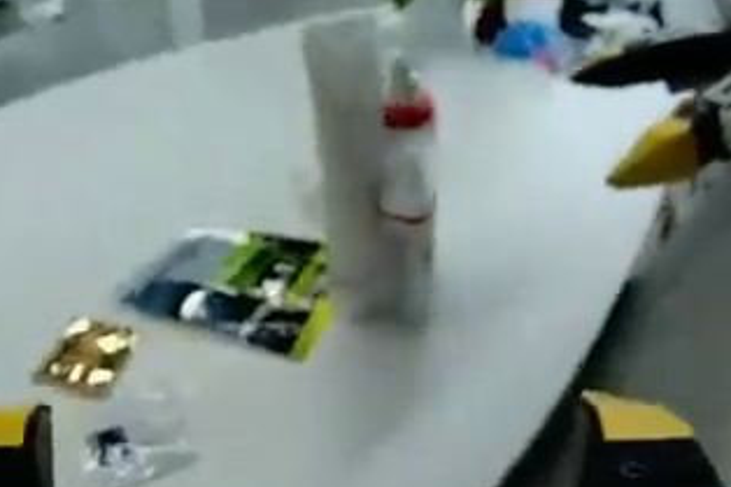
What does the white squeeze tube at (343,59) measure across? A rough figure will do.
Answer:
3 cm
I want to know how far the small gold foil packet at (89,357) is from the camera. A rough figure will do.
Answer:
30 cm
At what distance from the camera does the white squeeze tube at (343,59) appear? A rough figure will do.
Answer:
24 cm
